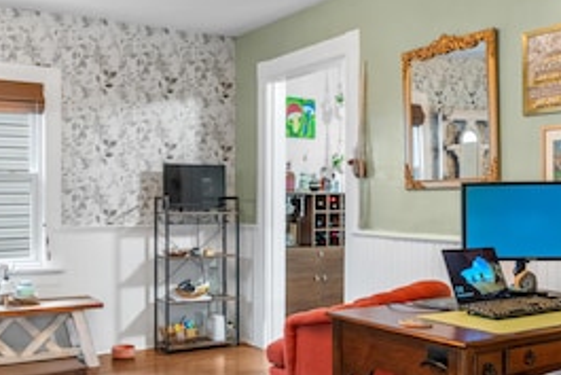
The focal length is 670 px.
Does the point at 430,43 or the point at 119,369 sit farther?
the point at 119,369

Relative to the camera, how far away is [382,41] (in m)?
4.33

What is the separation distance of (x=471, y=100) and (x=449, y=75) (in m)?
0.21

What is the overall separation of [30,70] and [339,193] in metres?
3.99

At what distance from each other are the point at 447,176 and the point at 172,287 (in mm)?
2593

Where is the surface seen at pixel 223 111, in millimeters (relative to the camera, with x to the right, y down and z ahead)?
(-513, -655, 5818)

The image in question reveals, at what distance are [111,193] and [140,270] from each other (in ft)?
2.18

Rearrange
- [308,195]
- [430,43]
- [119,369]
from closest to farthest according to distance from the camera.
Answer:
[430,43] → [119,369] → [308,195]

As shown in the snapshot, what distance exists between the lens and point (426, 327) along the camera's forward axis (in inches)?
88.2

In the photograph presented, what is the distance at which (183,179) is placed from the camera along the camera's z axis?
17.4 feet

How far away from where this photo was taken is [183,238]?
557 centimetres

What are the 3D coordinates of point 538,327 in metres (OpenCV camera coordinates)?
(0.81, 0.45, 2.24)

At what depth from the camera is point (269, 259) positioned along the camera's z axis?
5457 mm

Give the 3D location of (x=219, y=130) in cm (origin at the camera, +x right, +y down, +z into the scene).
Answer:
(-55, -49, 579)

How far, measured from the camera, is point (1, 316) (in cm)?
432

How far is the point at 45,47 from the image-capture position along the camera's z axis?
493cm

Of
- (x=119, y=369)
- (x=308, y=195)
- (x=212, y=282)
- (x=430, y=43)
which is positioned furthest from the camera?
(x=308, y=195)

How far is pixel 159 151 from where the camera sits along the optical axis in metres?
5.48

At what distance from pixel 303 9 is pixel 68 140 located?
6.63 ft

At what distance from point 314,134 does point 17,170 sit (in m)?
3.85

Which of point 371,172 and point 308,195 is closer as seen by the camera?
point 371,172

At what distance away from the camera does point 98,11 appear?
4970 mm
